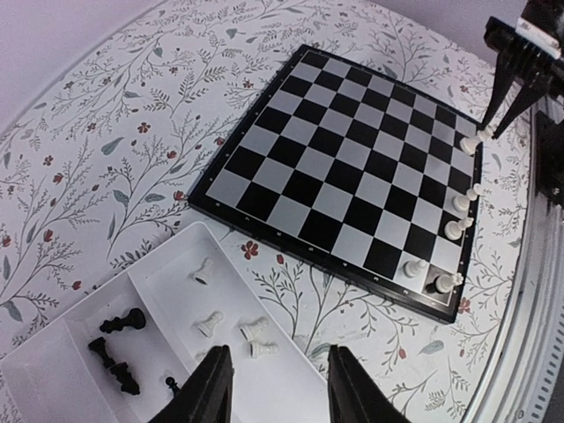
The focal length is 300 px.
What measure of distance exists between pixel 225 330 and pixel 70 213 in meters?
0.215

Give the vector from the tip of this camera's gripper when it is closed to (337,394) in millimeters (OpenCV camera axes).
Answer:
(18, 7, -12)

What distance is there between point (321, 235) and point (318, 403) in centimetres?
15.1

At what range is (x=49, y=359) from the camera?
0.214 m

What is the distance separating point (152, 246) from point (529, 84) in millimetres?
381

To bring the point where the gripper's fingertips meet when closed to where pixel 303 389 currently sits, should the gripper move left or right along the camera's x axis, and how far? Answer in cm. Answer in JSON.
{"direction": "right", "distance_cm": 2.0}

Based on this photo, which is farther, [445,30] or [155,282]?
[445,30]

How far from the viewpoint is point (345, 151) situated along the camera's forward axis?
30.7cm

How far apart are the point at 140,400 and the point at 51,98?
1.436ft

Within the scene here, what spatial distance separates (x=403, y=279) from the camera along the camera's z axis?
0.254 metres

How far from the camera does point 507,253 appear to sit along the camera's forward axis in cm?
28.5

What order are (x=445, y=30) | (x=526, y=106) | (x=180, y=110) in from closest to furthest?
(x=526, y=106) → (x=180, y=110) → (x=445, y=30)

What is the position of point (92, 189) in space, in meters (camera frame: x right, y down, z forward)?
(-0.212, -0.021, 0.295)

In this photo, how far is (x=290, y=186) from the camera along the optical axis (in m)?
0.288

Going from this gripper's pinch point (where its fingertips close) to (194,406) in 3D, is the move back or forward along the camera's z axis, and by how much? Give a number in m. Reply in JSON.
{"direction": "back", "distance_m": 0.034}

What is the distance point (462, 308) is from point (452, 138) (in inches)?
8.04

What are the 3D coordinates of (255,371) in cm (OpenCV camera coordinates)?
(-2.1, 13.9, 22.9)

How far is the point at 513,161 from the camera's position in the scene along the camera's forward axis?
34.4 centimetres

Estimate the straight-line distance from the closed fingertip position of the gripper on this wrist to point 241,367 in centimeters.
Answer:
16.4

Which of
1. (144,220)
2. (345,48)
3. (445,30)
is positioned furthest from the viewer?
(445,30)

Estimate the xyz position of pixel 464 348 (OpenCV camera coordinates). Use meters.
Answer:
(0.187, 0.143, 0.241)

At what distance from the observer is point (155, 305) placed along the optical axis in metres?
0.240

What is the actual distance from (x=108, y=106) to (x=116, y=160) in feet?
0.325

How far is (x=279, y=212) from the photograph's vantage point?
10.87 inches

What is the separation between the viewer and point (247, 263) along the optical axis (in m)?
0.272

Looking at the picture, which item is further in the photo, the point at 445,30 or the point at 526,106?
the point at 445,30
